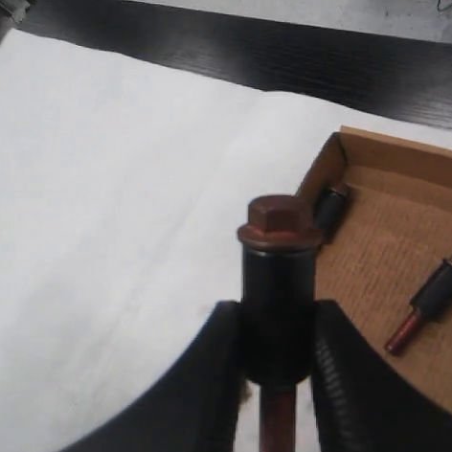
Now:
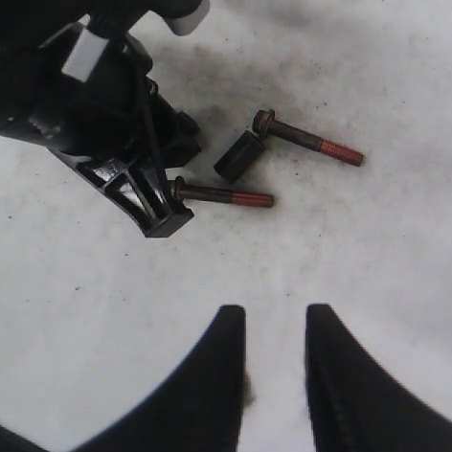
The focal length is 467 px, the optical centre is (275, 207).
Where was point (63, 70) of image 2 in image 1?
moved
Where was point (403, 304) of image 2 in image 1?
out of view
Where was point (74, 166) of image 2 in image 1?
moved
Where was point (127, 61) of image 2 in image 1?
moved
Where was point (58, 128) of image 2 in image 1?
moved
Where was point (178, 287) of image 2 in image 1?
out of view
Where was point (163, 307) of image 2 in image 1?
out of view
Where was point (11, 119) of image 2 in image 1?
moved
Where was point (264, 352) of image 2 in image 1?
out of view
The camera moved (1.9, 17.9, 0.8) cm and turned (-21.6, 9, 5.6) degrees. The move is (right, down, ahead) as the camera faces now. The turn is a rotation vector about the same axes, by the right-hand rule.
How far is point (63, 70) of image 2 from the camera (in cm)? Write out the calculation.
Same point in image 1: it moved, so can't triangulate
Estimated depth ~ 19.4 cm
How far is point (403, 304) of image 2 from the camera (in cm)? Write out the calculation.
Same point in image 1: out of view, so can't triangulate
Estimated depth ~ 29.5 cm
